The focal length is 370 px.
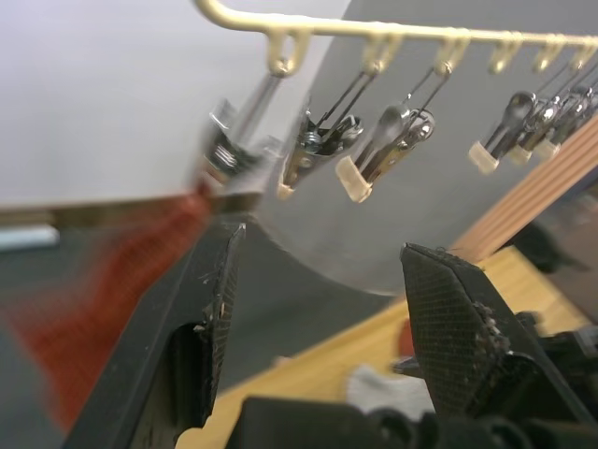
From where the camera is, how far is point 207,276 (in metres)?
0.072

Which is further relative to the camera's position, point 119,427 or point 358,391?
point 358,391

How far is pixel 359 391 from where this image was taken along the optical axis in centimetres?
34.0

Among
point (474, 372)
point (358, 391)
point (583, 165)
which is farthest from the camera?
point (583, 165)

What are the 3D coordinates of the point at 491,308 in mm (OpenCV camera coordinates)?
(38, 17, 71)

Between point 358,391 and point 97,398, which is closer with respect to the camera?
point 97,398

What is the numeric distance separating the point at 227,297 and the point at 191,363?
1.4cm

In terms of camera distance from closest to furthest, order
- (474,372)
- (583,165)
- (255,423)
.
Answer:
(255,423) < (474,372) < (583,165)

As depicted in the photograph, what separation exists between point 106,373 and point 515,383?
6.7 cm

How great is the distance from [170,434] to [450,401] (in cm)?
5.4

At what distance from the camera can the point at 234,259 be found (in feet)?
0.275

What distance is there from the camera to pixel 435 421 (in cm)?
5.2

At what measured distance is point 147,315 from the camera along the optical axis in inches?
2.55

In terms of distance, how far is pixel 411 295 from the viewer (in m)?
0.101

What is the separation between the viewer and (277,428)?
4.5 cm

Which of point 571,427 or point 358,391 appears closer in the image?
point 571,427

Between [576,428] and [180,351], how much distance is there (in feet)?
0.209

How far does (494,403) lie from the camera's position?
0.065 meters

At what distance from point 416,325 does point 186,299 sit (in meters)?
0.060

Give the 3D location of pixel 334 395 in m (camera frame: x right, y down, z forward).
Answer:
(0.032, 0.158, 0.335)

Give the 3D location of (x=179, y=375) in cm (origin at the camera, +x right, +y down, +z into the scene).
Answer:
(-2.1, 2.7, 6.4)

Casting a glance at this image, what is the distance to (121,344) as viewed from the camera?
2.39 inches

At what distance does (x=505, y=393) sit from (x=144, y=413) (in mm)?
59
